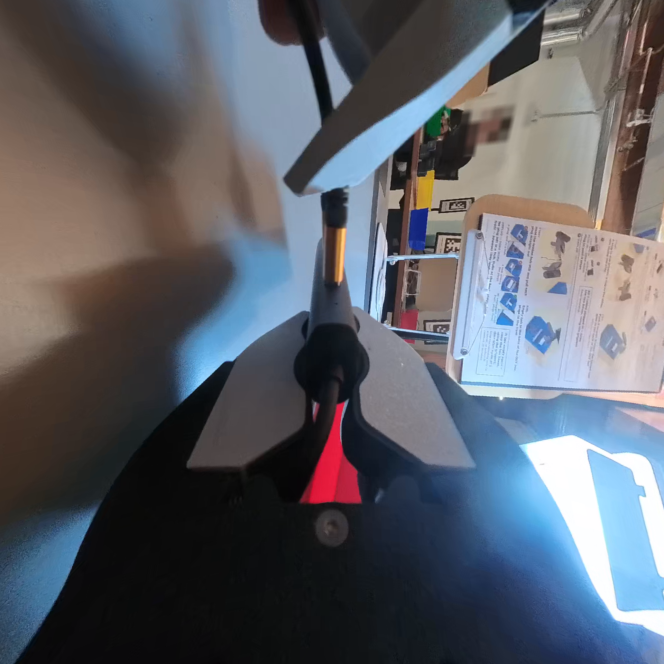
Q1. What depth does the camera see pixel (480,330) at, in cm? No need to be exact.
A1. It's about 47 centimeters away.

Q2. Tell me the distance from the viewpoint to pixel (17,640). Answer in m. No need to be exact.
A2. About 0.06 meters.

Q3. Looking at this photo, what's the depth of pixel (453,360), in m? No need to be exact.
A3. 0.48 meters, roughly.

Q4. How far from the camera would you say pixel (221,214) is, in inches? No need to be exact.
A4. 4 inches from the camera.

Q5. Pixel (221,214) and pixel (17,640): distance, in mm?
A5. They're about 125 millimeters apart.

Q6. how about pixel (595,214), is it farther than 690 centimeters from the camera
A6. No

